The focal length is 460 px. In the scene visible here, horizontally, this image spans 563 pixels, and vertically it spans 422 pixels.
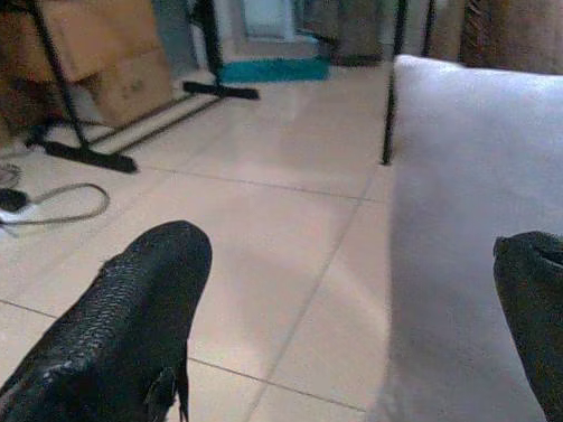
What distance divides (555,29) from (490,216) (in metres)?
0.360

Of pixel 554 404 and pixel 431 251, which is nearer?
pixel 554 404

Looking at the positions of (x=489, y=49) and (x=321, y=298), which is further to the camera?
(x=321, y=298)

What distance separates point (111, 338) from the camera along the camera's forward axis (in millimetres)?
64

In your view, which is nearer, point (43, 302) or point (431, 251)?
point (431, 251)

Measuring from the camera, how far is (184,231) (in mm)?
93

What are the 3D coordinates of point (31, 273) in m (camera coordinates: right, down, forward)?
(-0.507, 0.128, 0.970)

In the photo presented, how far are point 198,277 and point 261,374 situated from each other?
66.3 centimetres

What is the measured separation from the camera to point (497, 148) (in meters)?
0.265

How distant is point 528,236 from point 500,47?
0.502 metres

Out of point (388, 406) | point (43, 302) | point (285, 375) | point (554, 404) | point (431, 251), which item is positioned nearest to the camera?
point (554, 404)

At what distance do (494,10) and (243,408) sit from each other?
2.016 ft

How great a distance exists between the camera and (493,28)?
501mm

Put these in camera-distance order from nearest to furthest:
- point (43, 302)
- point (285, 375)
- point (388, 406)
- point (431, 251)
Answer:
point (431, 251)
point (388, 406)
point (285, 375)
point (43, 302)

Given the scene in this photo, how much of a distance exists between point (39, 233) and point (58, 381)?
1164mm

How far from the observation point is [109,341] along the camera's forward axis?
0.208 ft

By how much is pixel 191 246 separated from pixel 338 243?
0.879 m

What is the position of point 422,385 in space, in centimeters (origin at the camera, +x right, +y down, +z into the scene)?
(11.3, 14.0, 35.5)

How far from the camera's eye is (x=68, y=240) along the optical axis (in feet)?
3.481

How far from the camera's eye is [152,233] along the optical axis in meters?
0.089

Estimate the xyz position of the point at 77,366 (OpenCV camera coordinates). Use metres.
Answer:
(-0.026, 0.020, 0.060)

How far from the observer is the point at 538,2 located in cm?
48.0

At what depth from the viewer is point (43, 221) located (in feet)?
3.696
